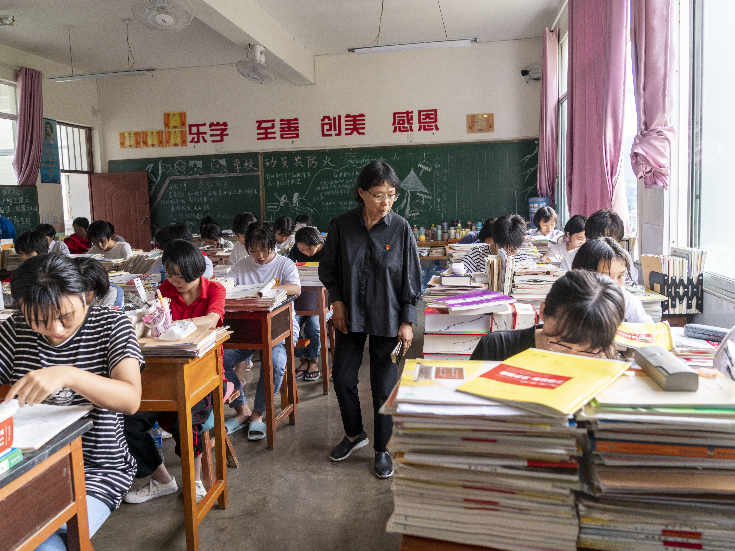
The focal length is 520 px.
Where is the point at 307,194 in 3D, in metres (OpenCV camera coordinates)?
(-0.91, -1.22, 7.86)

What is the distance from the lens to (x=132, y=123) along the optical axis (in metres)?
8.20

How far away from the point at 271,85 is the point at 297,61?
1.00 metres

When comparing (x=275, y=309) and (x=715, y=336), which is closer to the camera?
(x=715, y=336)

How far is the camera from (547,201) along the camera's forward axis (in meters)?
6.84

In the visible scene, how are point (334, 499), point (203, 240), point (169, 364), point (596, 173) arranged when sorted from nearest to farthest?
point (169, 364)
point (334, 499)
point (596, 173)
point (203, 240)

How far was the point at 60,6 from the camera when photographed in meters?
5.48

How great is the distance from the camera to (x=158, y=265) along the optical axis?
162 inches

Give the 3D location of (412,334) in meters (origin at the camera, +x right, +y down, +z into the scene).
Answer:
(0.21, 0.28, 2.48)

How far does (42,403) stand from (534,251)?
11.5ft

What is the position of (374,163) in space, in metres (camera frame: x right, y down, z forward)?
(0.03, -0.47, 2.20)

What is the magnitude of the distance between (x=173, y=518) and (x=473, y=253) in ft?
7.50

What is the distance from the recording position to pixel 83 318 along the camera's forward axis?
4.81 ft

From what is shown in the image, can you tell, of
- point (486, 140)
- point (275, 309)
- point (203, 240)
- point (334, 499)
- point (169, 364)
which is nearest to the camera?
point (169, 364)

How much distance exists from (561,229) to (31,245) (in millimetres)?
5720

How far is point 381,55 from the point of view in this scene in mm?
7448

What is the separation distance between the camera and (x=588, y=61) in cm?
435

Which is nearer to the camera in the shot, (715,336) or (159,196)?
(715,336)

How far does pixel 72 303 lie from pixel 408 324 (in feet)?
4.27

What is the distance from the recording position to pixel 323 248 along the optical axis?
2.34 metres

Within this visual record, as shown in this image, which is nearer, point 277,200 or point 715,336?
point 715,336

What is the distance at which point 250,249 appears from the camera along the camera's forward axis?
3183mm

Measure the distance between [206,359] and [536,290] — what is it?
60.1 inches
